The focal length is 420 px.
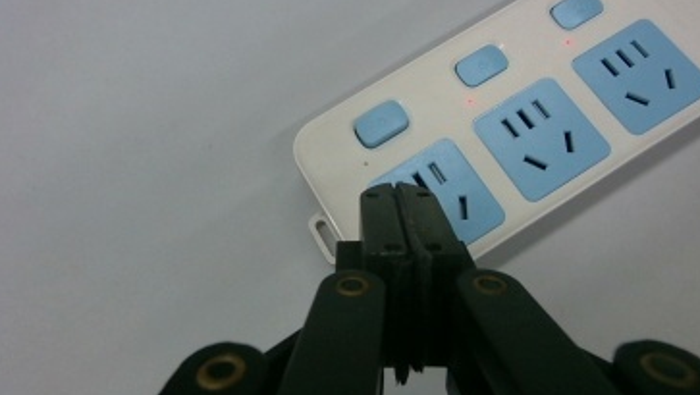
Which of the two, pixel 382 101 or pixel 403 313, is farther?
pixel 382 101

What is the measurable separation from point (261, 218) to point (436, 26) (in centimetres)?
11.6

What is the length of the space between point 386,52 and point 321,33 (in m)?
0.032

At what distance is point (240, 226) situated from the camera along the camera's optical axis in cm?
17.4

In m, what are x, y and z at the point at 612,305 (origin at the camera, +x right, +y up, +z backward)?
(0.097, -0.040, -0.152)

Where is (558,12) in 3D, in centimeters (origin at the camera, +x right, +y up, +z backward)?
(7.6, 6.8, -14.9)

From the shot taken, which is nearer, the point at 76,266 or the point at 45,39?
the point at 76,266

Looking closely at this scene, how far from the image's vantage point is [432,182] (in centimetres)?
13.9

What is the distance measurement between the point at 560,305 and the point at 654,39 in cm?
10.1

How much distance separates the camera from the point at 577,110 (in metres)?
0.139

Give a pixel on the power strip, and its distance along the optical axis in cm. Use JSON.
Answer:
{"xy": [531, 122], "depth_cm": 14.0}

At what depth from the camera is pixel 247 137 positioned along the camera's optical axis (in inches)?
7.24

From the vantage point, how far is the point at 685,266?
0.153 meters

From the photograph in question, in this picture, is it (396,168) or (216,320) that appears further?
(216,320)

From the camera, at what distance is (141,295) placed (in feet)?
0.561

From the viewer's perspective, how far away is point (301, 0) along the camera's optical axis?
7.81 inches

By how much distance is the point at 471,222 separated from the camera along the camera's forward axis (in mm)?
134

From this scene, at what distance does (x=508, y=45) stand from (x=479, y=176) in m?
0.051
